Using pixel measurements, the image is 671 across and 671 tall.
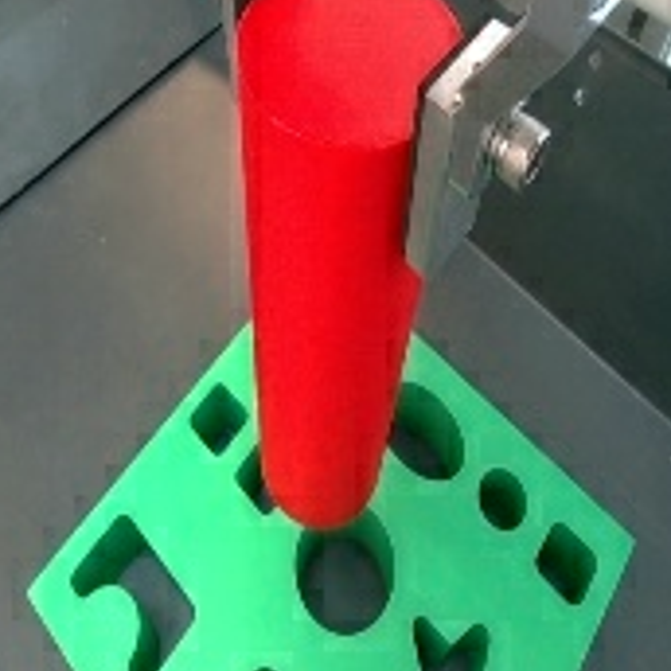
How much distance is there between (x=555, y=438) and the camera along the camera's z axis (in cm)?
41.4

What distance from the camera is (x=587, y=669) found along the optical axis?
36.0cm

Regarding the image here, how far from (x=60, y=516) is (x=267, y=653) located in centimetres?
16.1

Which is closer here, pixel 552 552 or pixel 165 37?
pixel 552 552

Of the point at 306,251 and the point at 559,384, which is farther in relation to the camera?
the point at 559,384

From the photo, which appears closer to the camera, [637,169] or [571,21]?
[571,21]

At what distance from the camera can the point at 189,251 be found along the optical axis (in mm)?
466

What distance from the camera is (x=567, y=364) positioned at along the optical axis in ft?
1.426

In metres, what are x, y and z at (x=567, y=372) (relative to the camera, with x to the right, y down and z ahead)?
(0.162, 0.019, 0.432)

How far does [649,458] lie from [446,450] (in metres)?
0.138

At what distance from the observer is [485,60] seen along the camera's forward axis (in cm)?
10.8

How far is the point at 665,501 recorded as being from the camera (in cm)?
39.9

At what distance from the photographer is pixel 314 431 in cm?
19.4

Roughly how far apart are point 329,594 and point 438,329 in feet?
0.525

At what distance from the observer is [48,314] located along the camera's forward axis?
1.446 feet

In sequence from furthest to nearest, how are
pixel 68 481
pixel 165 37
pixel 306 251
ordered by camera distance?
1. pixel 165 37
2. pixel 68 481
3. pixel 306 251

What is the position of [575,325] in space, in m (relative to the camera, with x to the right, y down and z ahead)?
(0.171, -0.006, 0.440)

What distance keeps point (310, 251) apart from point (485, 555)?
23.5 cm

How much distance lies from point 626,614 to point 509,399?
11.6 cm

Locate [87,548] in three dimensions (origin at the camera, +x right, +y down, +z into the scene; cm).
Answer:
(-13.4, 8.6, 32.9)

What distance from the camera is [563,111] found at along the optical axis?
364 millimetres

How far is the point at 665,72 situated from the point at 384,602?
0.882ft

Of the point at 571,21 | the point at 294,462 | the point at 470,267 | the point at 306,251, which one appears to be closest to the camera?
the point at 571,21
